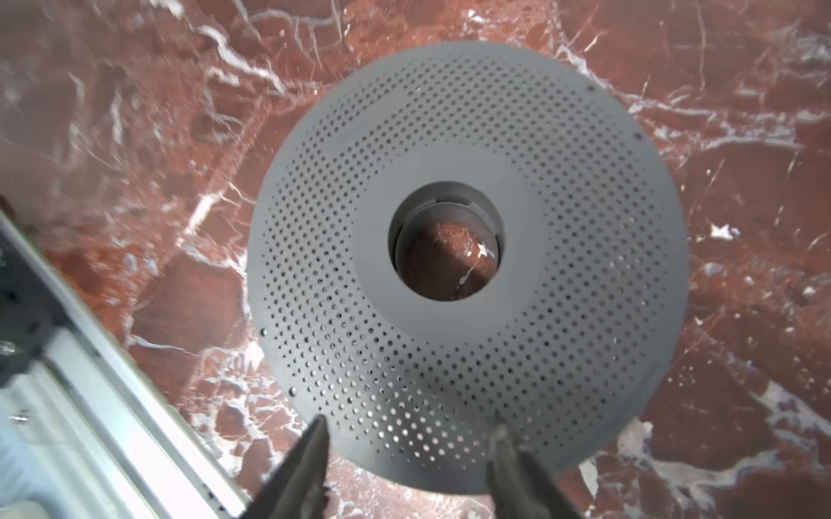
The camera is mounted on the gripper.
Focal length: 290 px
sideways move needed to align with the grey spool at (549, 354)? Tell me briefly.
About 6.2 cm right, I think.
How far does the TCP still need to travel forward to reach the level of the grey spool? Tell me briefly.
The grey spool: 3.0 cm.
